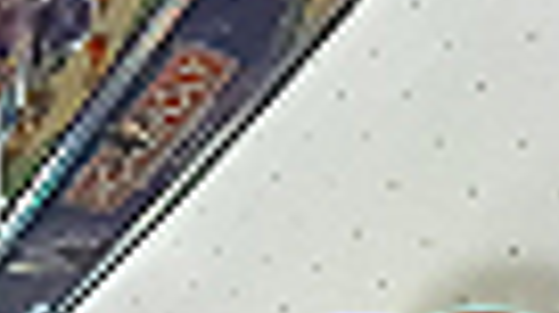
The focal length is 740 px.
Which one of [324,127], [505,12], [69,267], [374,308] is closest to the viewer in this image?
[505,12]

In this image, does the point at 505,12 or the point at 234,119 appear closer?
the point at 505,12

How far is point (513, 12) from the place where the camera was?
0.241 m

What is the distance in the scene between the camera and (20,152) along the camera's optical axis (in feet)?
1.300

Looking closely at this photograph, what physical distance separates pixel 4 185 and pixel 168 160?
0.098 metres

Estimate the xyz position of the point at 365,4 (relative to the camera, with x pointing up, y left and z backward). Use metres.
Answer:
(0.063, -0.036, -0.302)

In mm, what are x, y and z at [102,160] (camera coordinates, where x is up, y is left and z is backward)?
(-1, 82, -360)

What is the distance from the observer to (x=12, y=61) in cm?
44.3

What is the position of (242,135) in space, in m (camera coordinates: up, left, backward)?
(0.010, 0.017, -0.359)

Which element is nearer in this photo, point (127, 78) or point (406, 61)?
point (406, 61)

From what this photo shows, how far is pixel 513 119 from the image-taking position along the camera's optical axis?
23.6cm

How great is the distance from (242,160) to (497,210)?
0.488 feet

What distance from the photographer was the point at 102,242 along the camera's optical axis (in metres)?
0.414

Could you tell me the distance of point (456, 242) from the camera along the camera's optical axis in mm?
248

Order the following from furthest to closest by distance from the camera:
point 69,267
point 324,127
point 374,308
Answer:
1. point 69,267
2. point 324,127
3. point 374,308

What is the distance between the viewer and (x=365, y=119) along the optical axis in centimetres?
29.3

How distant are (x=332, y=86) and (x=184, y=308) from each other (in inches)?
5.48

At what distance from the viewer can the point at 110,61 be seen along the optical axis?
324 mm

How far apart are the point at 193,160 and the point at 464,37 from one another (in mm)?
160

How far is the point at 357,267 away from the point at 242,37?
0.105m

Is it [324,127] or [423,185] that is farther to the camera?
[324,127]

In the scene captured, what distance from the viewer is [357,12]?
1.000 ft

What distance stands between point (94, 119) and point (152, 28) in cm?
5.9
